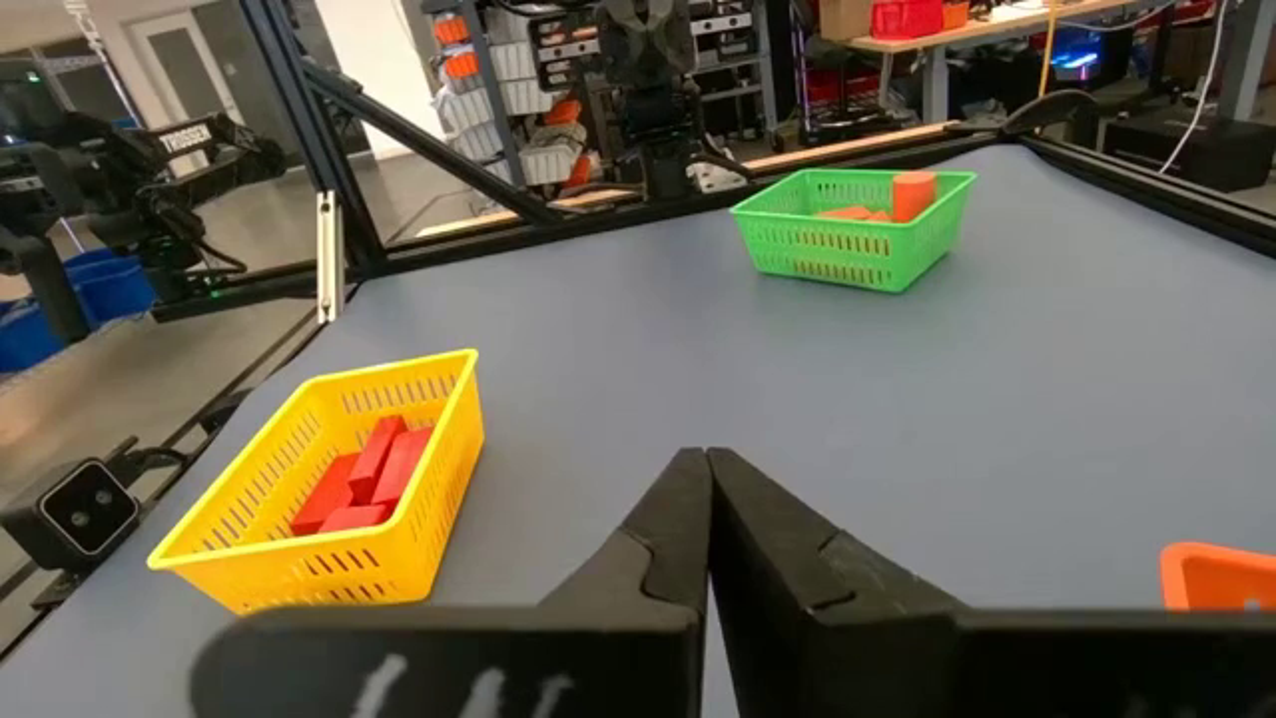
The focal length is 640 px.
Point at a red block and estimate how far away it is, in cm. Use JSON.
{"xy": [391, 427], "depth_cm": 36.5}
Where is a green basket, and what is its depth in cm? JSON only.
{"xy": [874, 256], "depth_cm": 43.7}
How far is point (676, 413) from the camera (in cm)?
37.3
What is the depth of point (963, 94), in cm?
274.4
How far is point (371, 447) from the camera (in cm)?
35.0
